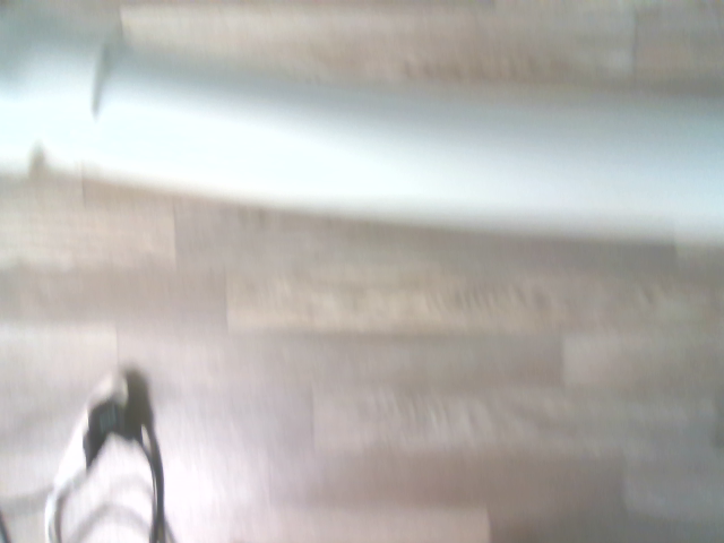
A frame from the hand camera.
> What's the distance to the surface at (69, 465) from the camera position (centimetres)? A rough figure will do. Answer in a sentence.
The distance between the lens and the surface at (69, 465) is 76 centimetres.
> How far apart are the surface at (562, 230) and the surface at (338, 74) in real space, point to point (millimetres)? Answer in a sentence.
The distance of the surface at (562, 230) from the surface at (338, 74) is about 286 millimetres.
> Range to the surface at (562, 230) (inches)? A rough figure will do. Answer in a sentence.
The z-distance from the camera to the surface at (562, 230) is 29 inches.
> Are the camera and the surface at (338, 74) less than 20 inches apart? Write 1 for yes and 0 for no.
0
